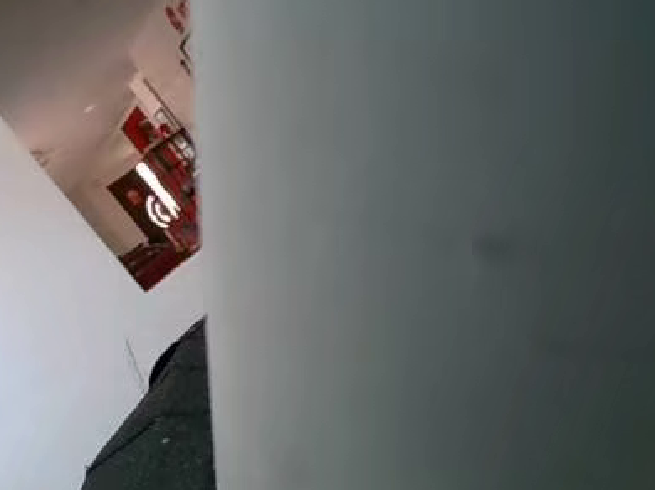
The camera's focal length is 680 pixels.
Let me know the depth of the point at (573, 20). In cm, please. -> Roughly 5.2 cm
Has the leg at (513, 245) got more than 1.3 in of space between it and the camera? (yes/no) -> Yes
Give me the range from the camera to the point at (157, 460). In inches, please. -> Roughly 2.8 in
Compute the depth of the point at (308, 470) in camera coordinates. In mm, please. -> Roughly 60 mm
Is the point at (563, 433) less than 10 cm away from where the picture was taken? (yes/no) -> Yes
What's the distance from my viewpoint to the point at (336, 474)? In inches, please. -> Roughly 2.4 in
